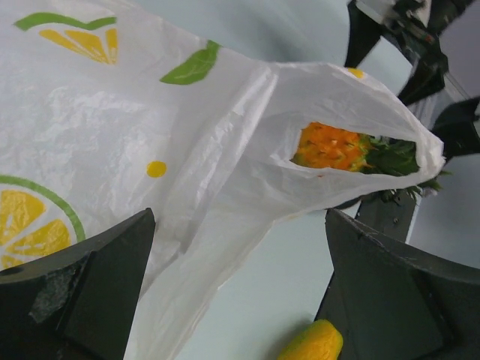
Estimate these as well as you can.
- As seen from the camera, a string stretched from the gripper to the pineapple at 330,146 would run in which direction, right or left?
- Right.
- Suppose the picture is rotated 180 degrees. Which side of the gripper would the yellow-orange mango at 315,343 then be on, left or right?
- Left.
